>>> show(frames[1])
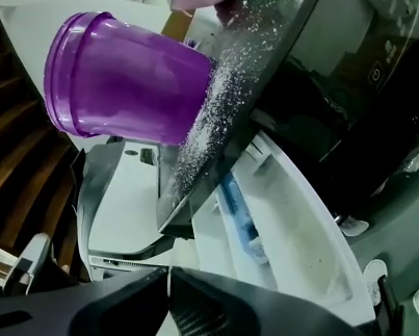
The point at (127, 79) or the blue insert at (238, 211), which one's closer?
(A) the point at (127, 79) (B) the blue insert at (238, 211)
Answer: A
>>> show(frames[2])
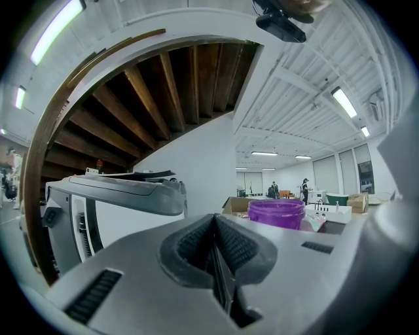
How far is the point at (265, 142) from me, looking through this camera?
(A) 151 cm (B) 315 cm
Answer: B
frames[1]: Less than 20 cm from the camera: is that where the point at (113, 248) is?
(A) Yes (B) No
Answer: B
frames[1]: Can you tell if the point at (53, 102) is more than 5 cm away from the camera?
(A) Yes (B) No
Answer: A
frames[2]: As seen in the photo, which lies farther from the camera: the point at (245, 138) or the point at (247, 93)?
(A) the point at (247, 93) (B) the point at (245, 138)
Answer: B
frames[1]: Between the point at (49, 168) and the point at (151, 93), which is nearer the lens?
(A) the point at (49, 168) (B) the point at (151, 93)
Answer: B
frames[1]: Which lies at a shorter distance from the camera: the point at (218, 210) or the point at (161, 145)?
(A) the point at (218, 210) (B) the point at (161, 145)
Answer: A
